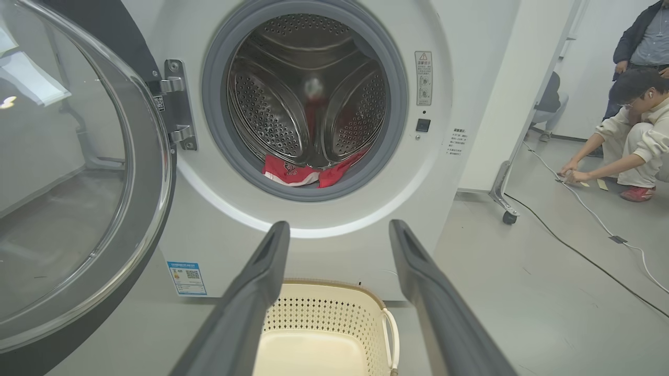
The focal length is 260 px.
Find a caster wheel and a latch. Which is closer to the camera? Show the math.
Caster wheel: pixel (509, 218), depth ≈ 111.5 cm
Latch: pixel (170, 100), depth ≈ 37.3 cm
Depths: 37.3 < 111.5
Closer: latch
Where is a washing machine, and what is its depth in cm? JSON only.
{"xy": [207, 98], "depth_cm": 40.6}
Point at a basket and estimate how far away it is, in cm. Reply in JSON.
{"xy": [324, 338], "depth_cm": 57.0}
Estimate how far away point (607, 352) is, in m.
0.612
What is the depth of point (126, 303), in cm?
60.0
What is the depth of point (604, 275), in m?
0.887
